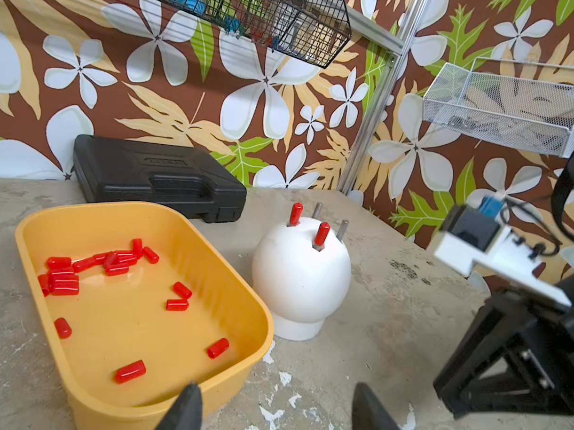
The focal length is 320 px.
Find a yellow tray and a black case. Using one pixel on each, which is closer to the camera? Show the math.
Yellow tray: at (121, 323), depth: about 30.9 cm
Black case: at (124, 170), depth: about 44.8 cm
Compare the depths: 30.9 < 44.8
Closer to the camera: yellow tray
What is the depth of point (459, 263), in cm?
23.5
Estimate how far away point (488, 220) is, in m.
0.231
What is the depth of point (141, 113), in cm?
56.3
